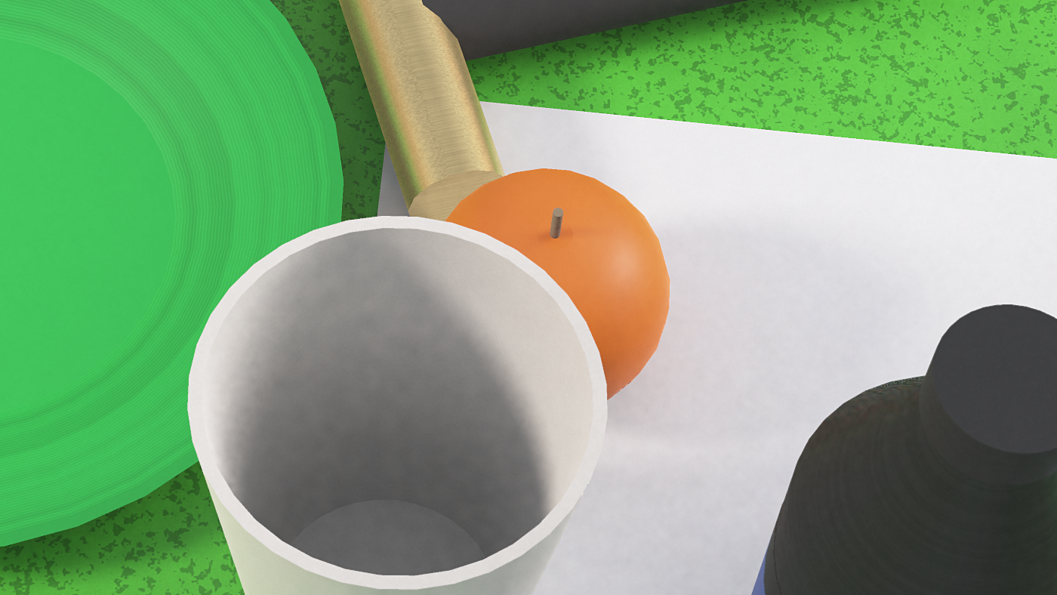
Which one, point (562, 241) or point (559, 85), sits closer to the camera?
point (562, 241)

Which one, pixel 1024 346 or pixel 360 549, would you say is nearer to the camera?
pixel 1024 346

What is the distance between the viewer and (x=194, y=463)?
72.2 centimetres

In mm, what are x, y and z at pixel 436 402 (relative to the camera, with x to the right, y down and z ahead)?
(-21, 24, 677)

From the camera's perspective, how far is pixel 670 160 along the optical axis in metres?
0.773

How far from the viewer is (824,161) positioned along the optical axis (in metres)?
0.776

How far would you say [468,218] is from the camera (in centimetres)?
70.3

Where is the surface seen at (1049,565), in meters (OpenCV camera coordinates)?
(0.098, 0.050, 0.548)

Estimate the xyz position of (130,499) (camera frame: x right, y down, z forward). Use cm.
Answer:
(-9.4, 4.8, 69.5)

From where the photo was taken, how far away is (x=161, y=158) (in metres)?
0.760

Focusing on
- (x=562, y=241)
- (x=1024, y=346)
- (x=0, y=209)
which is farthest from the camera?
(x=0, y=209)

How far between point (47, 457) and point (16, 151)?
3.66 inches

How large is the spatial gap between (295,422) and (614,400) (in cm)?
10.0

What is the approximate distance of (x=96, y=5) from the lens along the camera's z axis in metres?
0.775

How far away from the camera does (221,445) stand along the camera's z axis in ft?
2.060

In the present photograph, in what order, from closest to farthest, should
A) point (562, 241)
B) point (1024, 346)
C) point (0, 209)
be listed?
point (1024, 346), point (562, 241), point (0, 209)

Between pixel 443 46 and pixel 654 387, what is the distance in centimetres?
10.4

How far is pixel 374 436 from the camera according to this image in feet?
2.267

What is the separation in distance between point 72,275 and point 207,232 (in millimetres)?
36

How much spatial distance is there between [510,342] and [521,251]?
0.052 meters

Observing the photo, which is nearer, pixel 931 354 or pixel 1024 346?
pixel 1024 346

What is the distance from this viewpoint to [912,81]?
31.23 inches

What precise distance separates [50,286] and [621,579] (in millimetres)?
163
